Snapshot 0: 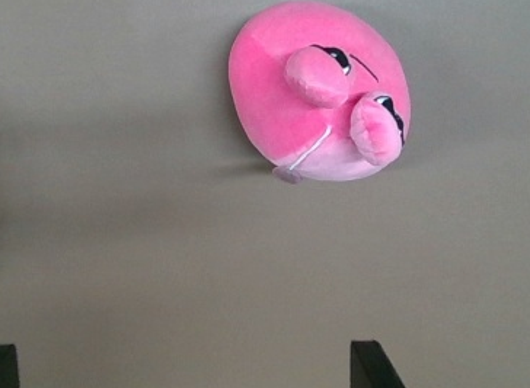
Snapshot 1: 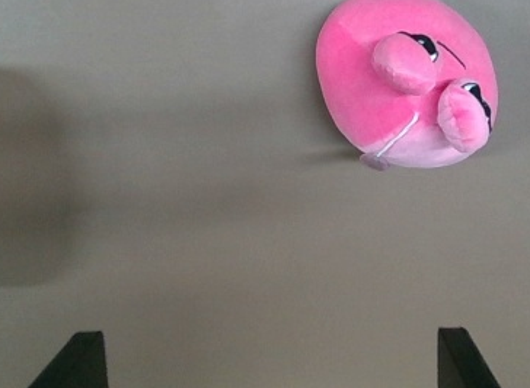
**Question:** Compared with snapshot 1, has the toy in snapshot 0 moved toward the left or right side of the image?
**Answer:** left

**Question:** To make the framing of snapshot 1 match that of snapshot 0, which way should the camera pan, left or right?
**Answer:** right

